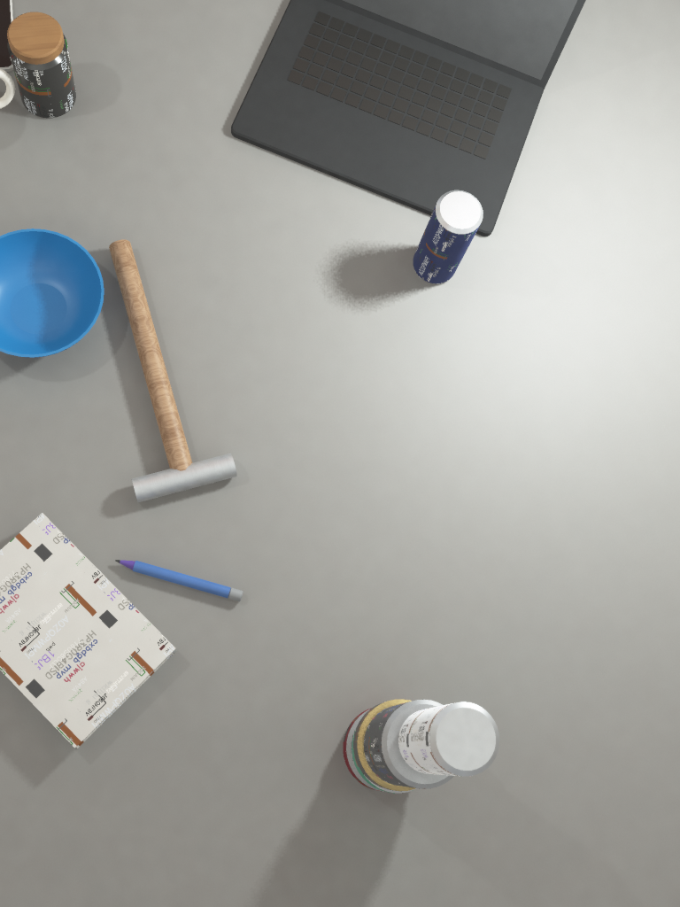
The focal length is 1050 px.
[request] The laptop — depth?
1. 5.60 m
2. 2.71 m
3. 1.31 m
4. 11.55 m
[reply] 3.
[request] Can u tell how long the jar is
1. 0.12 m
2. 0.64 m
3. 0.21 m
4. 0.37 m
[reply] 1.
[request] How wide do my fingers need to spread to hold the can @ (447,236)?
1. 0.09 m
2. 0.05 m
3. 0.17 m
[reply] 2.
[request] need width of the jar
1. 0.02 m
2. 0.06 m
3. 0.11 m
4. 0.04 m
[reply] 2.
[request] If I'm looking through this camera, how far away is the can @ (447,236)?
1. 1.15 m
2. 0.19 m
3. 0.35 m
4. 0.63 m
[reply] 1.
